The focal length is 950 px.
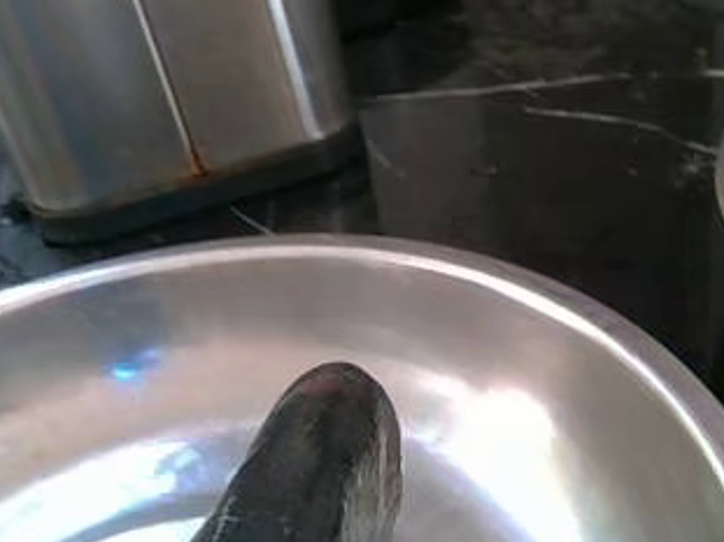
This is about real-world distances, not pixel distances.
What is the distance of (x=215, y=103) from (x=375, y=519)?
0.776 ft

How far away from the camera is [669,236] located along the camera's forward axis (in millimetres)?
239

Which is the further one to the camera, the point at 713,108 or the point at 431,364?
the point at 713,108

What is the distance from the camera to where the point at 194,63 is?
296mm

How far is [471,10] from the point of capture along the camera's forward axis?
41.7cm

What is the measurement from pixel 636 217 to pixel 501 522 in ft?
0.396

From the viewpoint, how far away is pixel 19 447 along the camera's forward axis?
0.199m

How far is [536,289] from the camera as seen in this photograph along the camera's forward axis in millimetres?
172

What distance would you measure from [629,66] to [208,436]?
22.3 centimetres

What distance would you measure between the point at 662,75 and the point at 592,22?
0.213 ft

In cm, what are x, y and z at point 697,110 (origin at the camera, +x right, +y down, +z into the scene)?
(11.1, -5.3, 30.1)

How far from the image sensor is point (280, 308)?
197 mm

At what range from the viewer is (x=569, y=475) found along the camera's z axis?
155 millimetres

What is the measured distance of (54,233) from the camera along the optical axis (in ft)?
1.010

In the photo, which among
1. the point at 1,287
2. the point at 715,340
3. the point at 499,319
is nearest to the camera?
the point at 499,319

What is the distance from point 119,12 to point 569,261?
0.148 metres

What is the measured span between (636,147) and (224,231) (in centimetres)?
13.1

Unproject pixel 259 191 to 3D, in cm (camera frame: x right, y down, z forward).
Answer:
(-3.2, -2.5, 31.3)

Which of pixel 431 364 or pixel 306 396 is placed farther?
pixel 431 364

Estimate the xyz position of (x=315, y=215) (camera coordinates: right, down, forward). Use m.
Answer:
(-0.013, -0.016, 0.293)

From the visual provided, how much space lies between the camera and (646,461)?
0.145 metres

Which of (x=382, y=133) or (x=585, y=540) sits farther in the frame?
(x=382, y=133)

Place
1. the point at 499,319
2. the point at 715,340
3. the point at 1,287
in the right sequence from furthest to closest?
1. the point at 1,287
2. the point at 715,340
3. the point at 499,319
